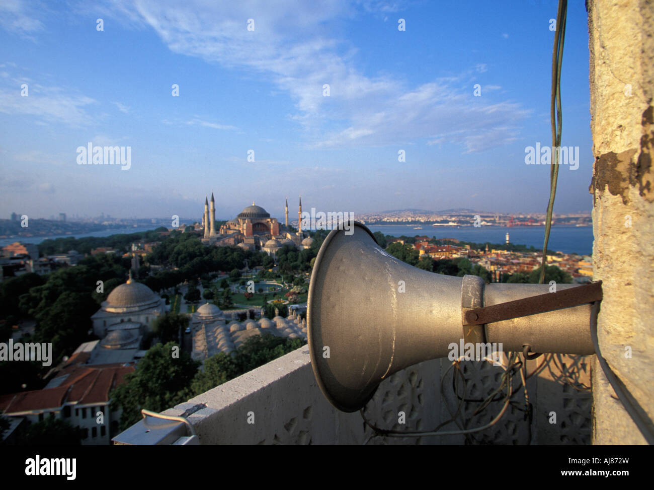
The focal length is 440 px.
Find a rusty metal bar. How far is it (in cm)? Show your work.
Position in the image: (536, 304)
Edge pixels: (465, 319), (601, 290)
Size in the image = √((601 − 465)² + (319 − 290)²) = 139 px
Actual size ≈ 27.0 cm
Depth = focal length × actual size ÷ size in the image = 440 × 27.0 ÷ 139 = 85.5 cm
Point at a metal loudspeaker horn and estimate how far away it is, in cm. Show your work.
Position in the image: (411, 316)
Edge pixels: (309, 315), (587, 322)
Size in the image = √((587 − 309)² + (322 − 315)²) = 278 px
Actual size ≈ 65.4 cm
Depth = focal length × actual size ÷ size in the image = 440 × 65.4 ÷ 278 = 103.5 cm
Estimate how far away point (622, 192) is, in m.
0.750
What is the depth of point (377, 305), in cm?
104.1
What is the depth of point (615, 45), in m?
0.761
